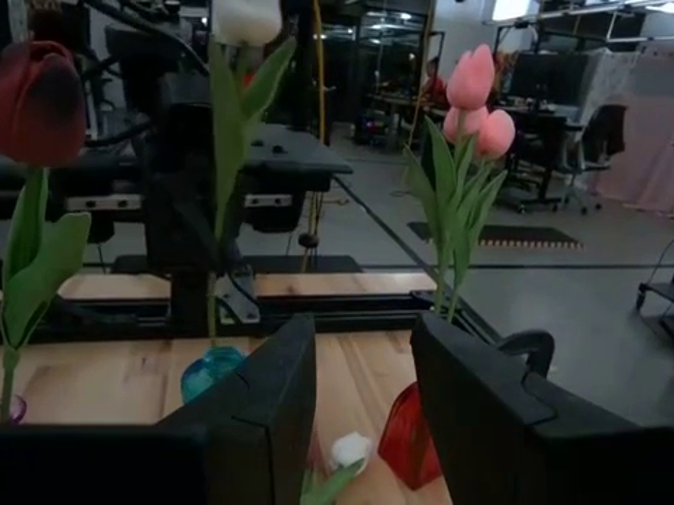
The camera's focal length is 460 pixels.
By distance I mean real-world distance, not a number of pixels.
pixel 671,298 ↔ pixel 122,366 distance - 3.00 m
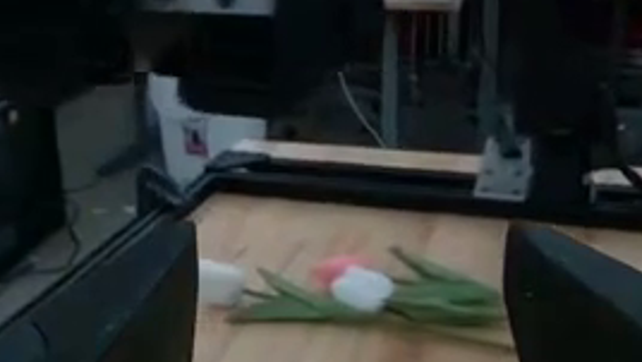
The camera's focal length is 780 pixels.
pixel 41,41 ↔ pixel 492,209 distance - 0.64 m
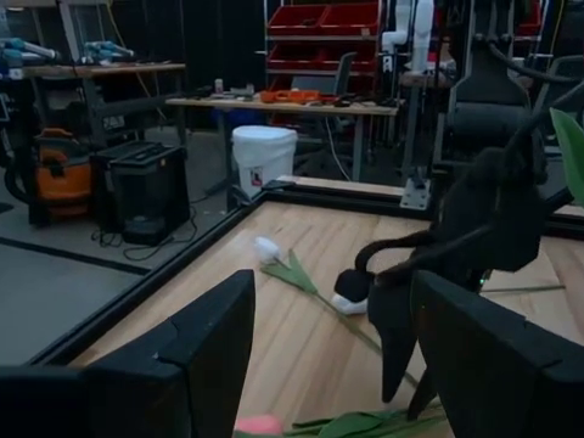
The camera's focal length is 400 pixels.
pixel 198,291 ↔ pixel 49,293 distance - 1.79 m
